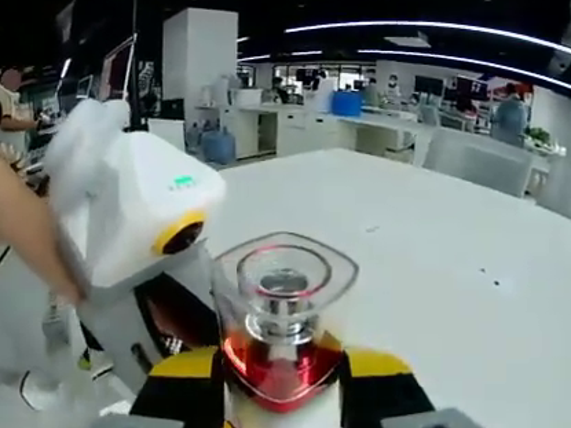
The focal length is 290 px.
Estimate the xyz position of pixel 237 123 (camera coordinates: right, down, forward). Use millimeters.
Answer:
(-624, -1184, 3607)

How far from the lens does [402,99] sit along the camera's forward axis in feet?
15.723

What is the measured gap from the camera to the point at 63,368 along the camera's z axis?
18.6 centimetres

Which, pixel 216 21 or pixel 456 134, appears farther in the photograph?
pixel 216 21

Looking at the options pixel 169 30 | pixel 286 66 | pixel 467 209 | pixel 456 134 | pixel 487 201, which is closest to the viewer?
pixel 467 209

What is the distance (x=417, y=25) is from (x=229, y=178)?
4.976 metres

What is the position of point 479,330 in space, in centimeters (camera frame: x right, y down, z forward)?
(21.6, 12.9, 25.0)

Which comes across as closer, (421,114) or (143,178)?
(143,178)

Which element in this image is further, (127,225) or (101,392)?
(101,392)

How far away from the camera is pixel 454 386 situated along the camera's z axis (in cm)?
19.1

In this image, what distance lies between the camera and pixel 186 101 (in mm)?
4136

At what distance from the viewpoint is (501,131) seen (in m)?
2.799

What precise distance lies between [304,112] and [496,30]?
349.7 centimetres

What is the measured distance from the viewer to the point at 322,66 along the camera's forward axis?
5367mm

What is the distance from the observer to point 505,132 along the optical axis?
108.80 inches

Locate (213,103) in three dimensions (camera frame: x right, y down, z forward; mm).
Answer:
(-1037, -1608, 3917)

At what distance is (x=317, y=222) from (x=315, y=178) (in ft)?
0.864

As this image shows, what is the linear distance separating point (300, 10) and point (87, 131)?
554.8 cm

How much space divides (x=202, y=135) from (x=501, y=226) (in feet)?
12.004

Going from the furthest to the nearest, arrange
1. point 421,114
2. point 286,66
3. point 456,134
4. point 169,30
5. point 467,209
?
point 286,66 > point 169,30 > point 421,114 > point 456,134 > point 467,209

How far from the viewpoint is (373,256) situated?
0.398m

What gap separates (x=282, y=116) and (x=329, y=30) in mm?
3209

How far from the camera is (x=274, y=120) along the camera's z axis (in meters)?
3.827
